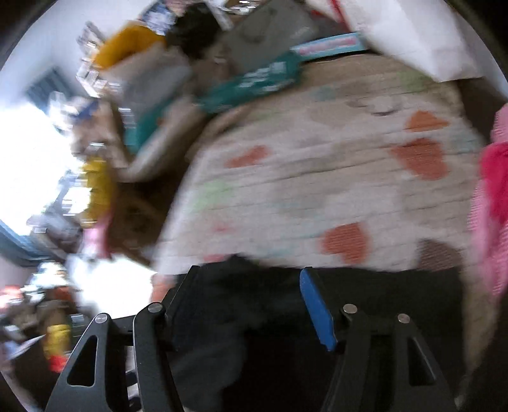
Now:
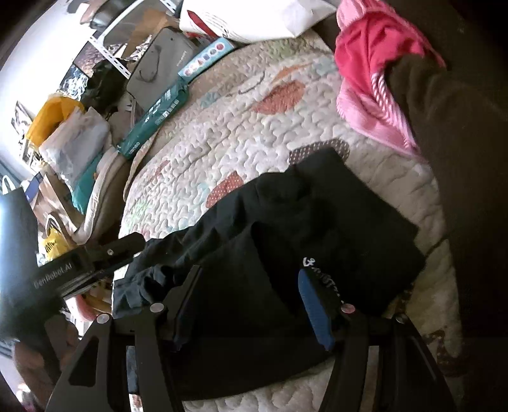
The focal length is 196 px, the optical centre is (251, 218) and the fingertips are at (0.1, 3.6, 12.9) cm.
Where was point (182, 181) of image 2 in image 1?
[283, 190]
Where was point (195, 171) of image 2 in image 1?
[303, 188]
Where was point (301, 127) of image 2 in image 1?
[435, 214]
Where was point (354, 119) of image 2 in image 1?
[479, 244]
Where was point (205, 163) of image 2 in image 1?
[320, 184]
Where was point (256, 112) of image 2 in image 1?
[394, 157]
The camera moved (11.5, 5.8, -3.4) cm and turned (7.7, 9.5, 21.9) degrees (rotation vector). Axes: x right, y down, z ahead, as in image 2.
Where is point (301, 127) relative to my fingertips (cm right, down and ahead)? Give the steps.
In image 1: (435, 214)
Lens distortion: too large to triangulate
Depth ≈ 22.6 cm
Right of the camera ≈ 6.4 cm
Down from the camera ≈ -11.6 cm
Offset = (right, down, depth) − fingertips = (6.4, -11.6, 22.6) − (0.1, 3.6, 12.9) = (6.3, -15.2, 9.7) cm
Between the fingers? no
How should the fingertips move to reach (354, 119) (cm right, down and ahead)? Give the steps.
In image 1: (479, 244)
Lens distortion: too large to triangulate
Depth ≈ 16.9 cm
Right of the camera ≈ 11.0 cm
Down from the camera ≈ -10.6 cm
Offset = (right, down, depth) − fingertips = (11.0, -10.6, 16.9) − (0.1, 3.6, 12.9) = (10.9, -14.2, 4.0) cm
Between the fingers? no
